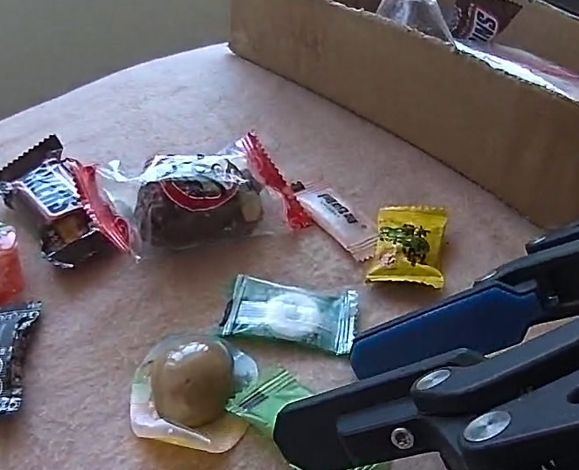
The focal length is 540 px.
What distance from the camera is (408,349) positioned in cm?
14.5

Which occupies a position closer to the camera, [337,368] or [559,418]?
[559,418]

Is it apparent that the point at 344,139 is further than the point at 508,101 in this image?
Yes

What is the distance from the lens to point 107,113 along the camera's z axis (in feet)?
0.96

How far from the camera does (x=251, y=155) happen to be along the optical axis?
0.751 feet

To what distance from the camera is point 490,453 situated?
60 millimetres

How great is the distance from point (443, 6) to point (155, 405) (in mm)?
368

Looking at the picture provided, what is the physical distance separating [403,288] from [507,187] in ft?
0.27

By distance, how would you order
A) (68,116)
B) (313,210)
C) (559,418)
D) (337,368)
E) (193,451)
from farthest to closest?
1. (68,116)
2. (313,210)
3. (337,368)
4. (193,451)
5. (559,418)

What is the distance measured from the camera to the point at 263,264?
202 millimetres

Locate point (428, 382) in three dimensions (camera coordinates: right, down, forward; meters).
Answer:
(0.025, 0.025, 0.090)

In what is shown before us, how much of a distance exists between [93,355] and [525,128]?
0.19m

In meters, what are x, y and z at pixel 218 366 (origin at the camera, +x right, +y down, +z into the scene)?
(-0.021, 0.038, 0.153)

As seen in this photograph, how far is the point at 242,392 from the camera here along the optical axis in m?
0.15

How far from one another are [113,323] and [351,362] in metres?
0.08

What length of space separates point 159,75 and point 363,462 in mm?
286

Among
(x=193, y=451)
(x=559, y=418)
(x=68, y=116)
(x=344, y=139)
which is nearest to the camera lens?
(x=559, y=418)

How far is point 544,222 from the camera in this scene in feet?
0.73

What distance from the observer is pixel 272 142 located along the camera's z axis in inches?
10.45

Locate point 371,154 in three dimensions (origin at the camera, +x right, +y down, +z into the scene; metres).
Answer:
(0.039, -0.040, 0.261)

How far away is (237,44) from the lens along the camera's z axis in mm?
341

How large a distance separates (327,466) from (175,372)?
0.06 meters

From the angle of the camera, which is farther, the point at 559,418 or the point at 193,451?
the point at 193,451
